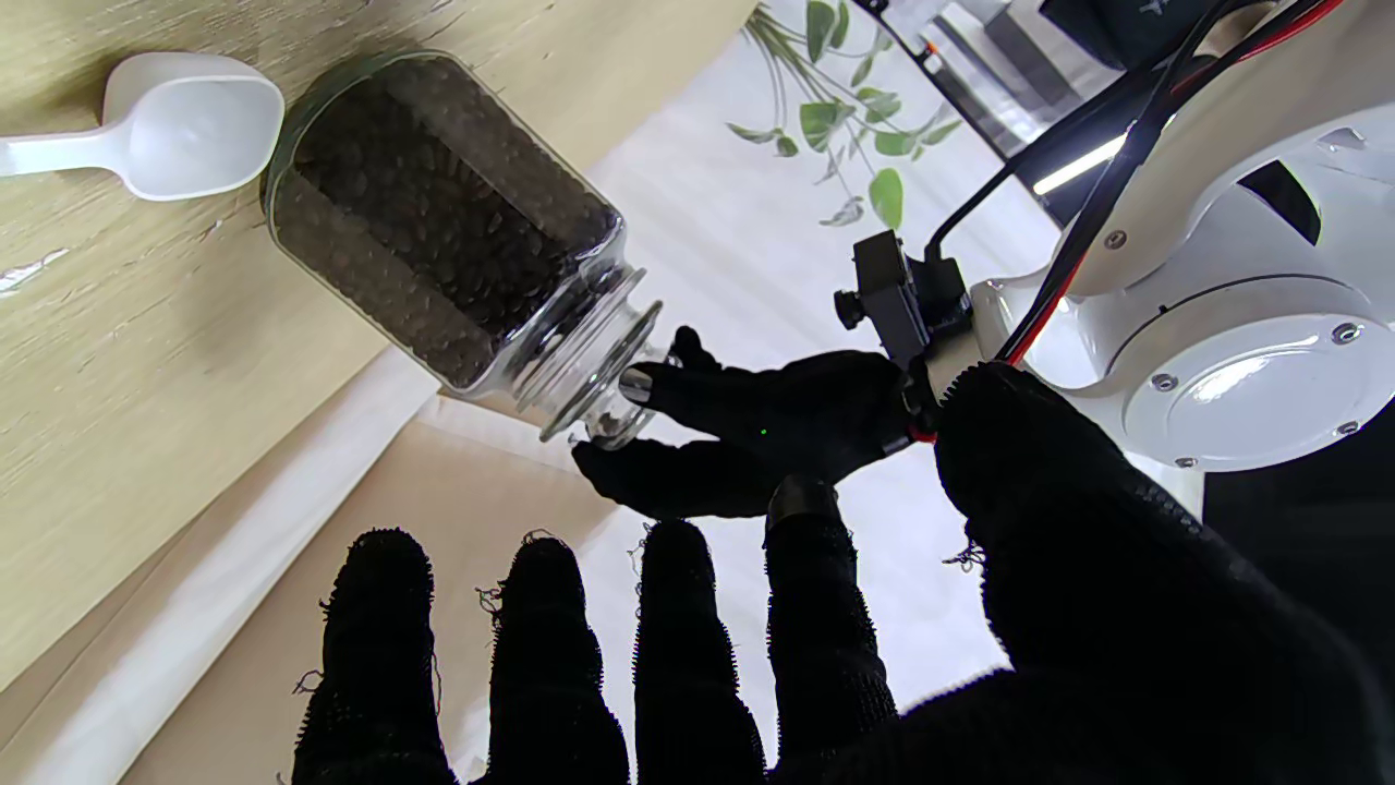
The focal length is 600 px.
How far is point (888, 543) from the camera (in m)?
0.754
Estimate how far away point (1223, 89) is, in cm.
19.1
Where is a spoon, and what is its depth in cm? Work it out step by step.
Location: (181, 140)
Endpoints: (142, 55), (142, 197)
Span in the image = 197 - 55 = 142 px
Actual span ≈ 3.8 cm
Depth = focal length × actual span / span in the image = 600 × 3.8 / 142 = 16.1 cm
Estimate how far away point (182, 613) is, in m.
0.453
